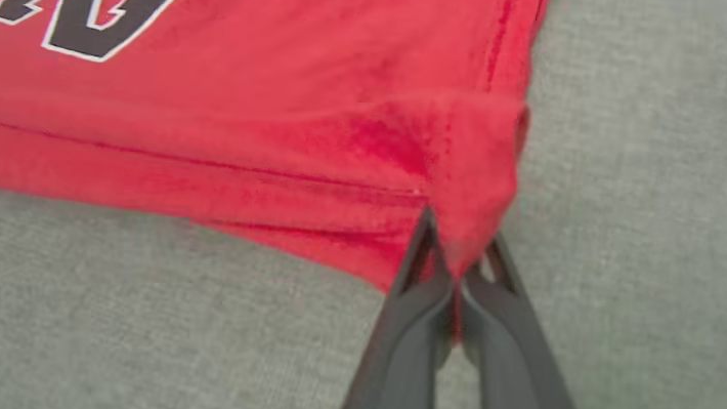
Next: the point at (471, 80) or the point at (56, 40), which is closer to the camera? Reply in plain English.
The point at (471, 80) is nearer.

Would you say the point at (409, 8) lies more than 30 cm from where the camera is? Reply YES or NO.
NO

Along the viewing direction, how far away is the point at (157, 216)? Reply in plain English.
The point at (157, 216) sits about 18.3 cm away.

Find the depth of the point at (131, 75). Reply in plain English.
The point at (131, 75) sits about 20.3 cm away.

